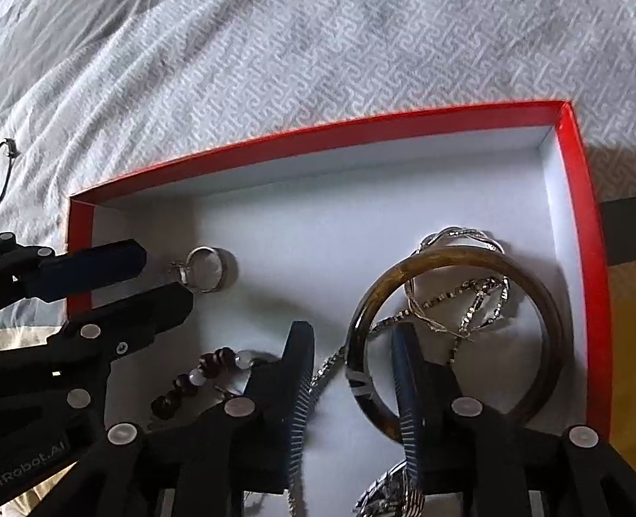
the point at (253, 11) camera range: 0.167 m.
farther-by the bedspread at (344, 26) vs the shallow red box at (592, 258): 0.061 m.
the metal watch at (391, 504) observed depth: 0.124 m.
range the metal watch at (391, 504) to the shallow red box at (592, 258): 0.111 m.
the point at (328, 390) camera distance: 0.146 m.
